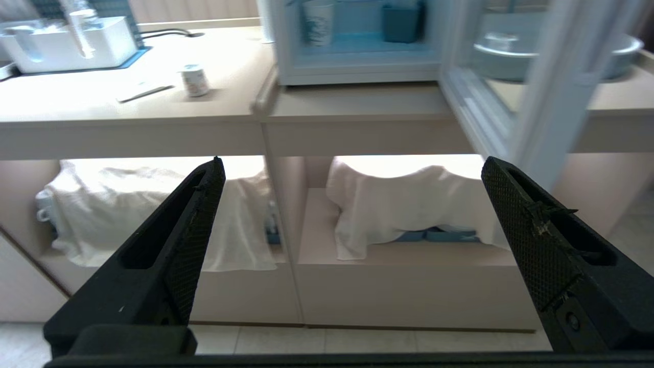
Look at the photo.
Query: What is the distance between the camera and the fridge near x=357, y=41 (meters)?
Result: It's 0.799 m away.
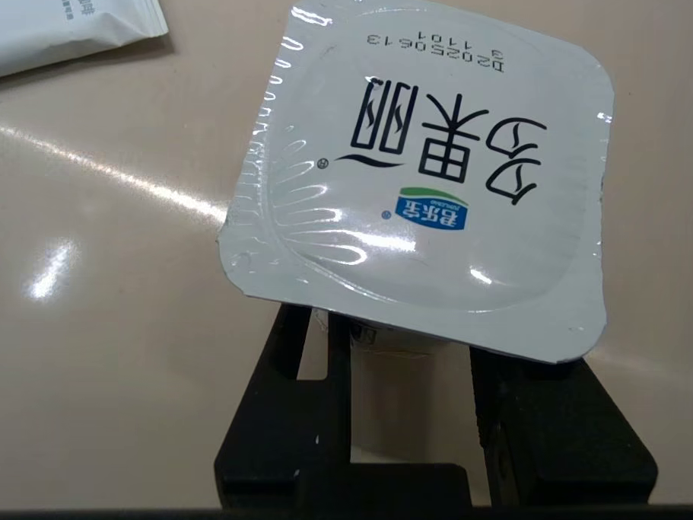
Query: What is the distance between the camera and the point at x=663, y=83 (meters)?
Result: It's 0.167 m away.
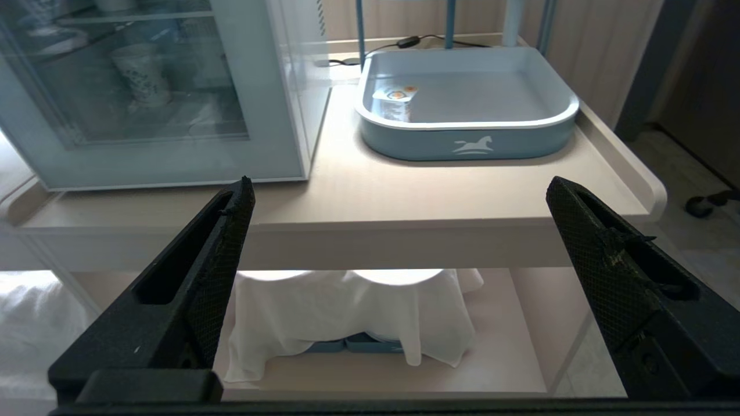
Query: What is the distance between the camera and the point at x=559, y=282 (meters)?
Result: It's 0.698 m away.
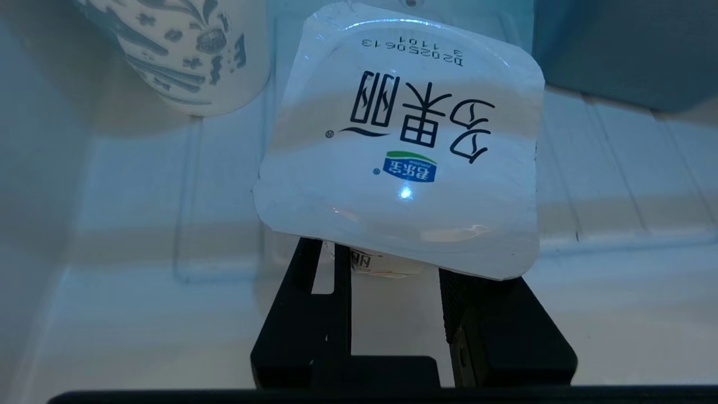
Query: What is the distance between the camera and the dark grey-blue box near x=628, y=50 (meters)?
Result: It's 0.141 m away.
